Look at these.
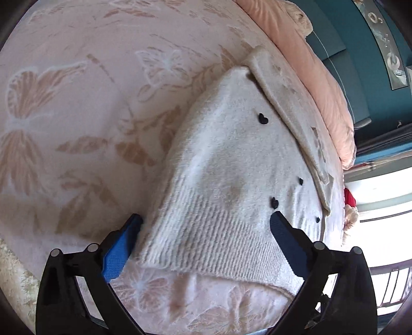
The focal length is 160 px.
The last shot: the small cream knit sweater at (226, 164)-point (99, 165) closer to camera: point (99, 165)
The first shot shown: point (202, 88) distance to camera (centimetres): 17.2
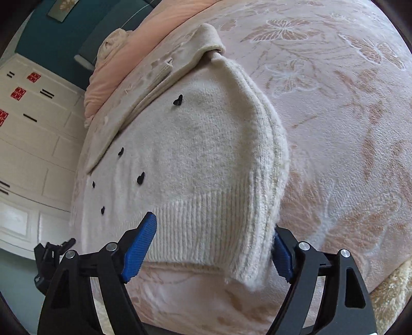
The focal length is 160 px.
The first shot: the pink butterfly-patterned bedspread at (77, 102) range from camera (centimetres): 8.6
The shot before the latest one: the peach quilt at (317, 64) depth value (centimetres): 58.5
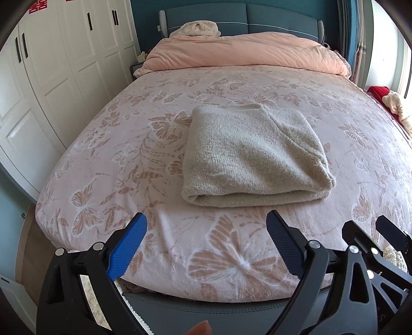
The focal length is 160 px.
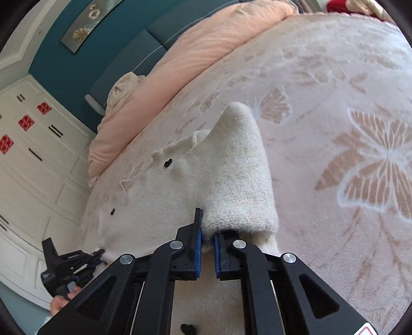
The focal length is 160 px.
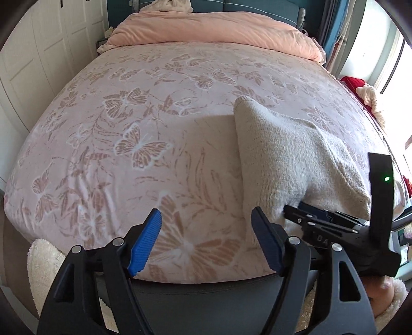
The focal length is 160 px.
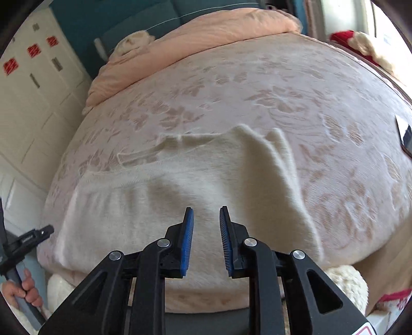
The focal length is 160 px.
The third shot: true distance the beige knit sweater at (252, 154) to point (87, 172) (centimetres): 37.4
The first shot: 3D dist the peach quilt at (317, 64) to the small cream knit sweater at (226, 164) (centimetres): 94.1
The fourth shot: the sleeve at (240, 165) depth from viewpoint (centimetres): 13.8
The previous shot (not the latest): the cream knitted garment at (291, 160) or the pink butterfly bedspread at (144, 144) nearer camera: cream knitted garment
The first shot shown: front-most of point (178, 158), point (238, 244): point (178, 158)
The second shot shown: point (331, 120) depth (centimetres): 10.1
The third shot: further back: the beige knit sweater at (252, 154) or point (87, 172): point (87, 172)
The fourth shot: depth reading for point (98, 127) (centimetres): 111.0
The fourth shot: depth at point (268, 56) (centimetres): 34.7
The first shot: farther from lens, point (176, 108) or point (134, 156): point (176, 108)
